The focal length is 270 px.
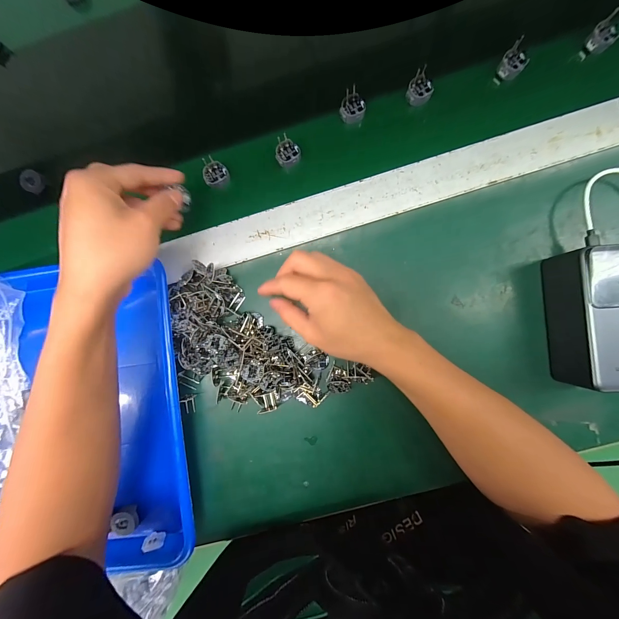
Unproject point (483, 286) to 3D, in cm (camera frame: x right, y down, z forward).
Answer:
(18.8, -2.5, 29.6)

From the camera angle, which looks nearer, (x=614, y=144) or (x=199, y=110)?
(x=614, y=144)

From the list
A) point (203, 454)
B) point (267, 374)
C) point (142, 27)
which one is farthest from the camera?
point (142, 27)

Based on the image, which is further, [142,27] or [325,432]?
[142,27]

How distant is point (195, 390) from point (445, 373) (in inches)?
10.41

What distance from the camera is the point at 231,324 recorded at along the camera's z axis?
309mm

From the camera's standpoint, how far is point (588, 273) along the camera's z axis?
24.5cm

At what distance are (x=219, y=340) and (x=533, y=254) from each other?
35.0 cm

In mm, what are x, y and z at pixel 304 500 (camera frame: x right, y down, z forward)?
(-5, 210, 302)

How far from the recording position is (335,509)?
0.990 feet

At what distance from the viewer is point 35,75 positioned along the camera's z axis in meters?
0.379

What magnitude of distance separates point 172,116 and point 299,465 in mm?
555

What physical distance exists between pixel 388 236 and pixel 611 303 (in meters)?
0.203

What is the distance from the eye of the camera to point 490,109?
388mm

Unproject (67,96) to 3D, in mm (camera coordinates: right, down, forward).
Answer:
(-350, -309, 398)

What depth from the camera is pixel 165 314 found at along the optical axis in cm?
29.3

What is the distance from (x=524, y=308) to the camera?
0.292 meters

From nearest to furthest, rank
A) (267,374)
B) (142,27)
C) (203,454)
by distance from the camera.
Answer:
(267,374) → (203,454) → (142,27)

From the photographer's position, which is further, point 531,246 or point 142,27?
point 142,27

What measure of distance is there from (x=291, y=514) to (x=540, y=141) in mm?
487

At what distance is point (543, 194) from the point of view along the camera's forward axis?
0.294m

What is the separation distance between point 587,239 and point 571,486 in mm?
228

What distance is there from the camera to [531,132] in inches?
11.65
